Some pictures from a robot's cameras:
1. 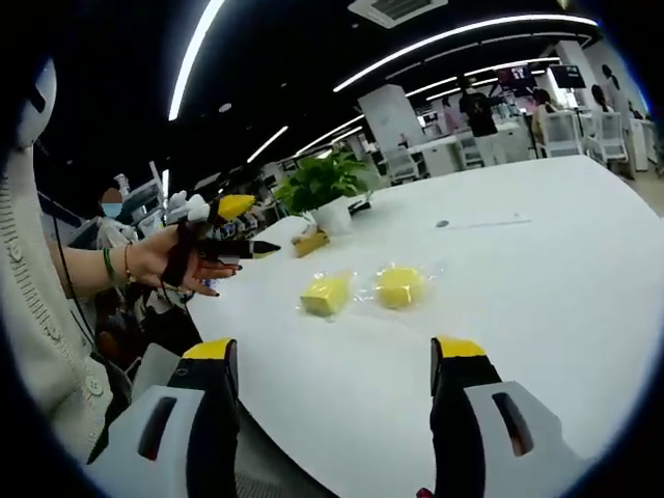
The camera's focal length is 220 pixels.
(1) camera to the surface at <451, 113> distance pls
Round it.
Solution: 3.62 m
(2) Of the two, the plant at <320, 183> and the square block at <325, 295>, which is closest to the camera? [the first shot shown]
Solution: The square block
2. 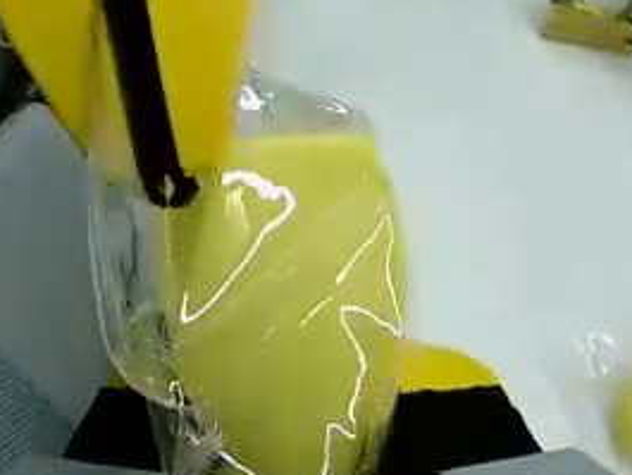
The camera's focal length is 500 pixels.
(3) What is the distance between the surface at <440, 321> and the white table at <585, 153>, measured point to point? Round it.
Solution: 0.24 m
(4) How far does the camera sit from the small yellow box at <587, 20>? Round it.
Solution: 0.53 m
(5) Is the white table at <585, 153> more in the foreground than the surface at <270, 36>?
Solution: Yep
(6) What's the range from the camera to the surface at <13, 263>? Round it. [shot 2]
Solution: 0.28 m
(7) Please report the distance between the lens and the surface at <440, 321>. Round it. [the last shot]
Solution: 0.36 m
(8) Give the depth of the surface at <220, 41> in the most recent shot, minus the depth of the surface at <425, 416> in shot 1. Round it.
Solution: -0.12 m
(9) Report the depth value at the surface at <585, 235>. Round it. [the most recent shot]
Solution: 0.39 m
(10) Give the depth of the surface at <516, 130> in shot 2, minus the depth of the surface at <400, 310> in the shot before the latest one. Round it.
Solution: 0.13 m
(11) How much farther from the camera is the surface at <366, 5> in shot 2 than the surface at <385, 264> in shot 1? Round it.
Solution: 0.16 m
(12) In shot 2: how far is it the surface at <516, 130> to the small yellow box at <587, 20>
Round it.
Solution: 0.22 m
